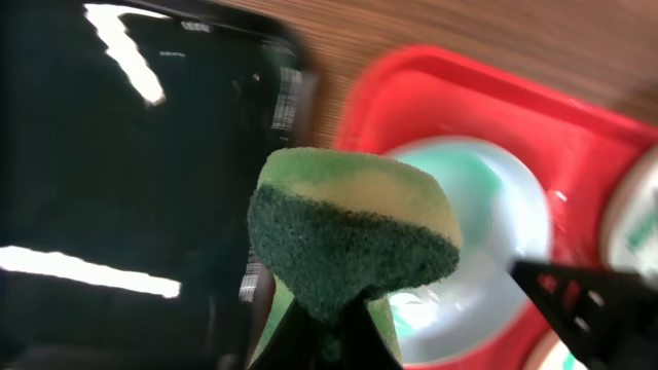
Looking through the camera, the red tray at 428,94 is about 9.0 in away.
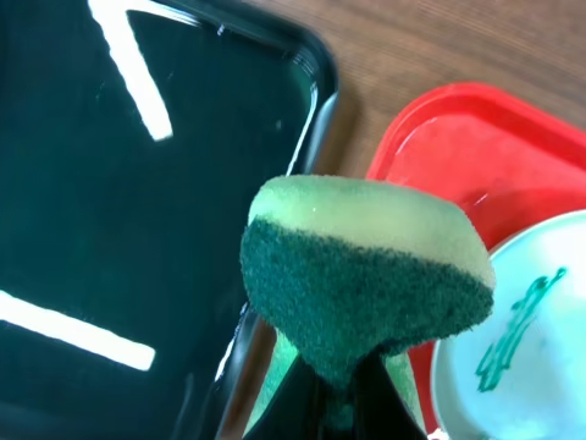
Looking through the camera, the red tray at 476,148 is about 8.8 in away.
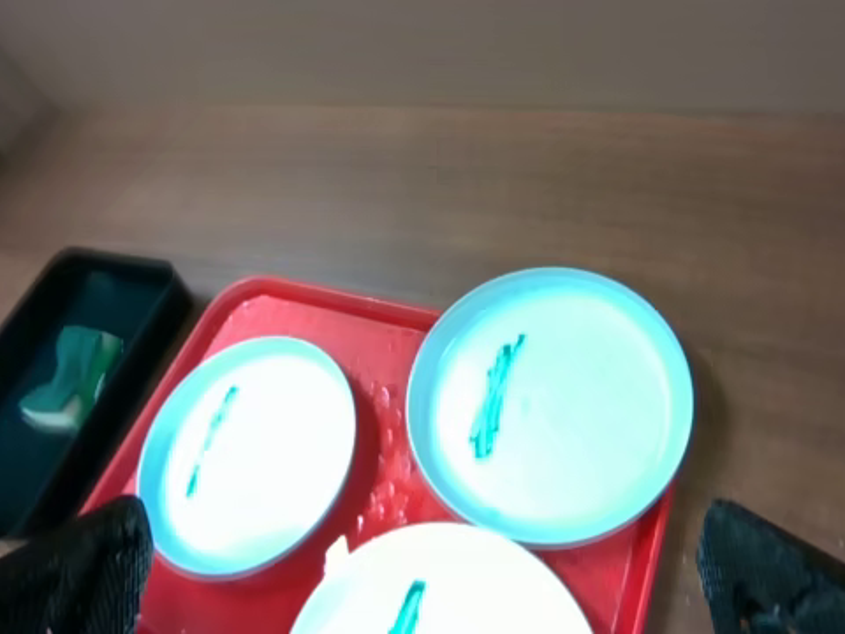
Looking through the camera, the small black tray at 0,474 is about 20.0 in away.
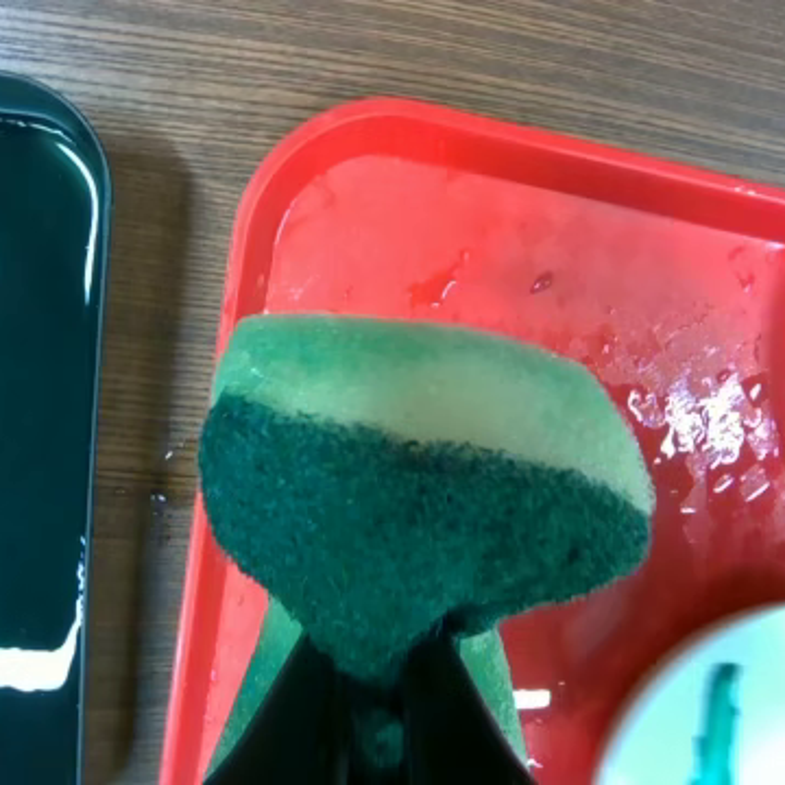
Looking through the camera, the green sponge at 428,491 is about 2.9 in away.
